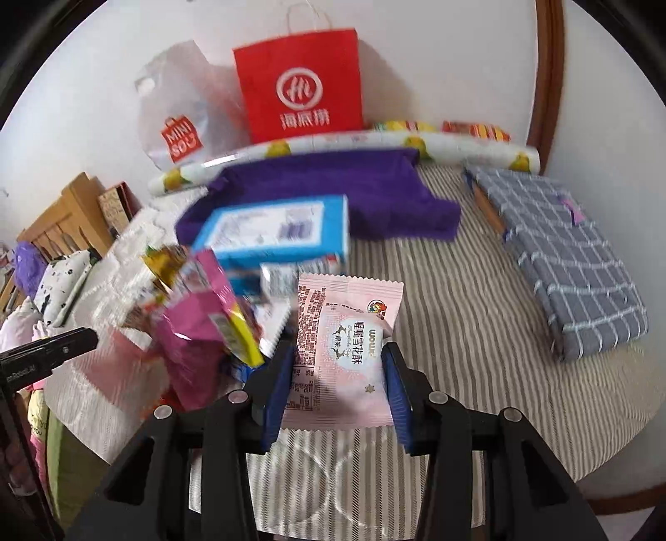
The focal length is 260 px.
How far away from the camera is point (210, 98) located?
0.356 metres

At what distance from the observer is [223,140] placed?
0.429 metres

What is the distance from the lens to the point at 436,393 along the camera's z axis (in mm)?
77

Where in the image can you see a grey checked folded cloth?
(570, 266)

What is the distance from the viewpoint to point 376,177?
0.392 m

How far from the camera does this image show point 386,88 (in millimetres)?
444

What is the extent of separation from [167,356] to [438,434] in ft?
0.669

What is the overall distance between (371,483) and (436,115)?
66.9 centimetres

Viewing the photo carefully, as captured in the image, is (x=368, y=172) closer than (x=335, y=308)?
No

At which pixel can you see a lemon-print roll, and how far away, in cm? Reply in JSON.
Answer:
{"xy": [374, 145], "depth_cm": 40.3}

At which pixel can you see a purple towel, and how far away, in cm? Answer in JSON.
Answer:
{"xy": [333, 187], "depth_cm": 37.7}

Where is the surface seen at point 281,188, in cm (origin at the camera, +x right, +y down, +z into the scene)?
(-9.3, -15.6, 39.4)

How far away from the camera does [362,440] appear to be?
15.7 cm

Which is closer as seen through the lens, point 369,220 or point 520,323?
point 520,323

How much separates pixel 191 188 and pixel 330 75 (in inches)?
14.38

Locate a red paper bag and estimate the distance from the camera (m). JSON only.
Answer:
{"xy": [300, 99], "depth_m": 0.383}

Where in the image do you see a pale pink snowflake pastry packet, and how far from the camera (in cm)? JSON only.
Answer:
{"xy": [345, 349], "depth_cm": 10.7}

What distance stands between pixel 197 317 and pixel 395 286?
13.1cm

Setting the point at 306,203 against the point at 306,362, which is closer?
the point at 306,362

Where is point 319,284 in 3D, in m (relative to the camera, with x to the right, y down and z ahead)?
(-0.009, 0.001, 0.128)

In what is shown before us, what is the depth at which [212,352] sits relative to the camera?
17.1cm

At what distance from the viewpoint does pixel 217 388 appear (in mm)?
187
